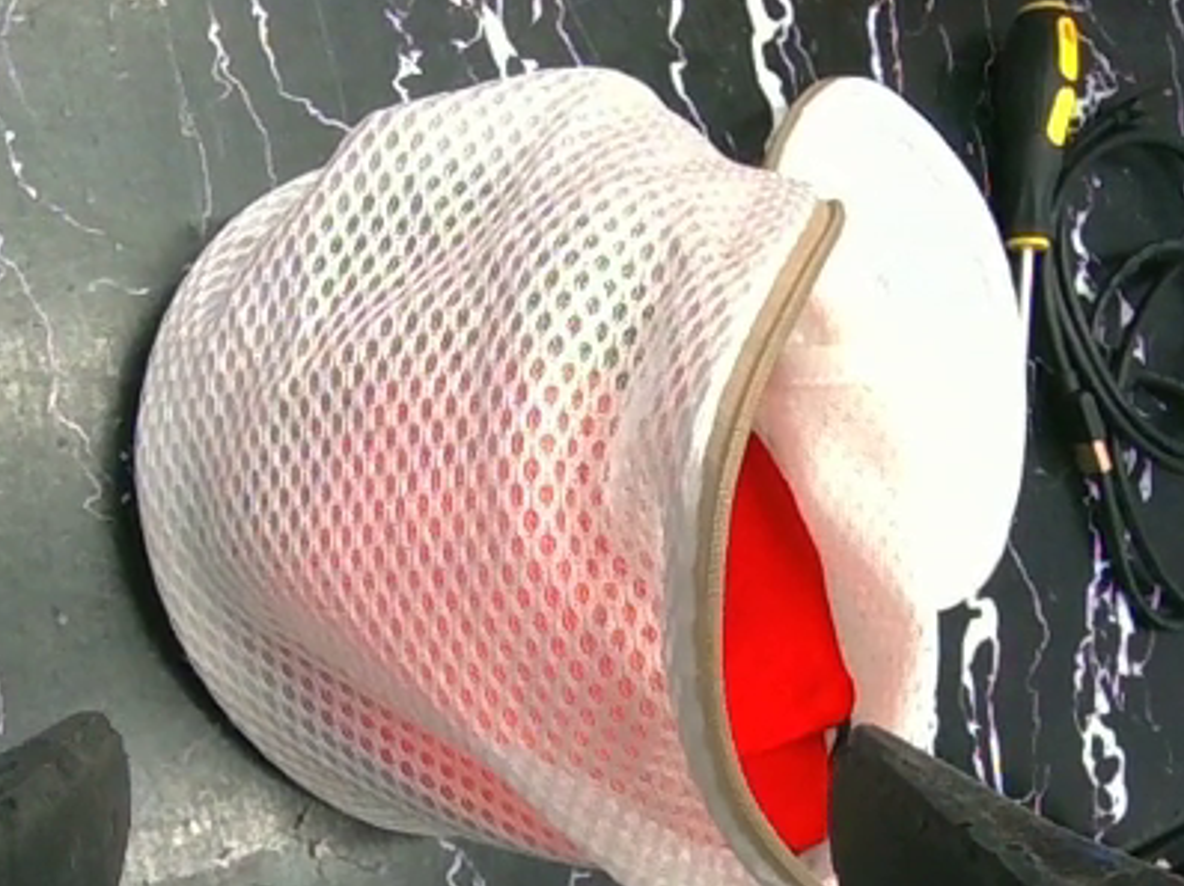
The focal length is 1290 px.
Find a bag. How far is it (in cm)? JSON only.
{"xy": [504, 331], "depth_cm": 21.6}
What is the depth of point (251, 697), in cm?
27.4
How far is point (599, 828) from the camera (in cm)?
22.6
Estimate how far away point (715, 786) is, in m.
0.20
